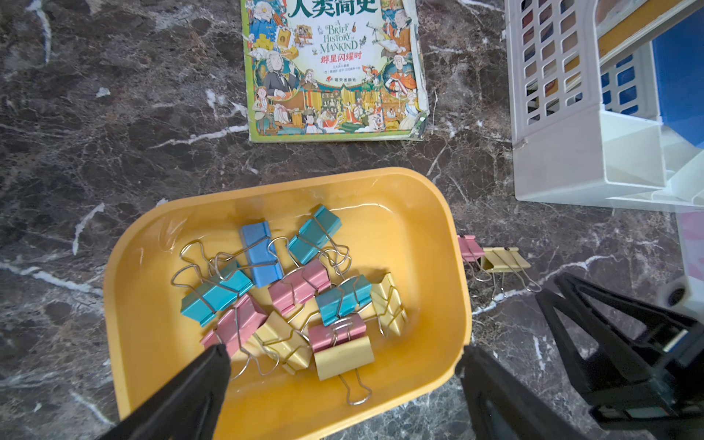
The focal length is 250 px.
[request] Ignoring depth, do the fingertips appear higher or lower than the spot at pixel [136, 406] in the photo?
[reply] higher
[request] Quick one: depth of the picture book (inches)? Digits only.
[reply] 10.0
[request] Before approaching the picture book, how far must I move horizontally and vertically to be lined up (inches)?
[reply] left: 0.3 / up: 3.6
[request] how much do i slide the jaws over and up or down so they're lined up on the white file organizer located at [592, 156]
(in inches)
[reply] right: 9.0 / up: 1.3
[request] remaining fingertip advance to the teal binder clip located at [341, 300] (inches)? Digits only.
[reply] 4.1
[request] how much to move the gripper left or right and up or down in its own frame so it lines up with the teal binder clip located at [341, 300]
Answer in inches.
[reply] left: 0.1 / down: 2.8
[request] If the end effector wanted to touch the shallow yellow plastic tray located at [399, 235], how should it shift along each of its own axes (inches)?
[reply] right: 2.3 / down: 1.7 / forward: 6.3
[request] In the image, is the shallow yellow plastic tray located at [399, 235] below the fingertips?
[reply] no
